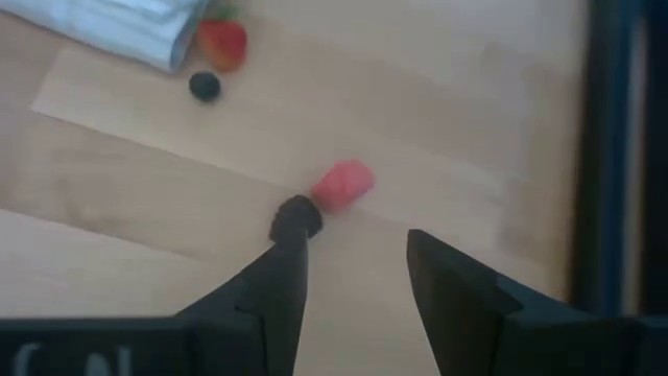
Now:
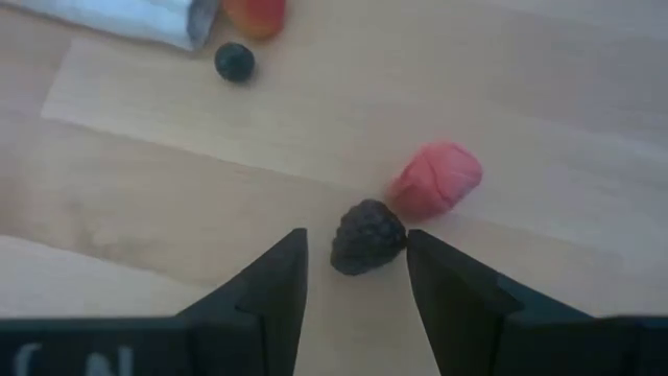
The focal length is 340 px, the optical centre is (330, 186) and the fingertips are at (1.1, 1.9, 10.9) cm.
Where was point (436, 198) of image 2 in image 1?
[344, 198]
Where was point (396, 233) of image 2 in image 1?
[317, 219]
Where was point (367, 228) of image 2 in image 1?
[297, 214]
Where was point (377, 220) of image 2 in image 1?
[304, 210]
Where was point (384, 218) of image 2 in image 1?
[309, 209]
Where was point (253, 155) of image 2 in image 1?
[214, 157]
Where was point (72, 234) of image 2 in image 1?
[63, 210]
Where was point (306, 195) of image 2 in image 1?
[252, 189]
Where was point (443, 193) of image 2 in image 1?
[348, 195]
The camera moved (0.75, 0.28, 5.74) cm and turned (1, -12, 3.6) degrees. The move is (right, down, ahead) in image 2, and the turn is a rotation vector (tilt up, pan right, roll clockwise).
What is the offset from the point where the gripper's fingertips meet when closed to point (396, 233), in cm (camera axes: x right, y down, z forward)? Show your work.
Match in image 1: (317, 219)
Lens distortion: small
With the camera's turn undone = (317, 219) rotated by (-1, 12, -3.6) degrees = (391, 224)
Shift in y = 224 − 233 = -9 px, too small to triangulate
Depth ≈ 11.5 cm
Right of the camera = (x − centre x) × depth ÷ focal length = (396 − 330) × 11.5 ÷ 340 = 2.2 cm
Down from the camera = (y − centre y) × depth ÷ focal length = (233 − 186) × 11.5 ÷ 340 = 1.6 cm
Offset = (right, down, depth) − fingertips = (2.2, 1.6, 11.5) − (1.1, 1.9, 10.9) = (1.1, -0.3, 0.6) cm
Between the fingers? maybe
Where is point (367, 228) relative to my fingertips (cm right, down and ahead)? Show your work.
Match in image 1: (297, 214)
Lens distortion: small
With the camera's turn undone = (297, 214) rotated by (-1, 12, -3.6) degrees = (370, 220)
Shift in y = 220 − 228 = -8 px, too small to triangulate
Depth ≈ 11.3 cm
Right of the camera = (x − centre x) × depth ÷ focal length = (367 − 330) × 11.3 ÷ 340 = 1.2 cm
Down from the camera = (y − centre y) × depth ÷ focal length = (228 − 186) × 11.3 ÷ 340 = 1.4 cm
Offset = (right, down, depth) − fingertips = (1.2, 1.4, 11.3) − (1.1, 1.9, 10.9) = (0.1, -0.5, 0.4) cm
Between the fingers? maybe
